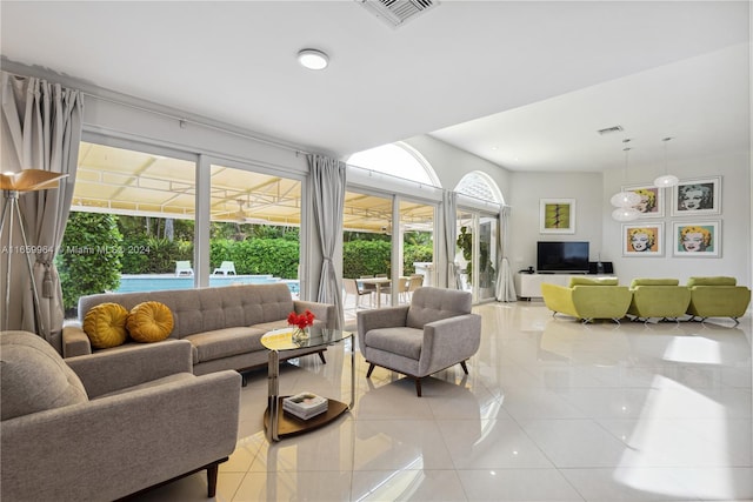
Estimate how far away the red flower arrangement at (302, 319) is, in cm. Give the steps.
Edge pixels: (286, 318), (315, 318)
True size ≈ 22.7 cm
Size in pixels = 315 − 286 = 29 px
Focal length ≈ 350 px
Distance = focal length × true size ÷ size in pixels = 350 × 22.7 ÷ 29 = 274.0 cm
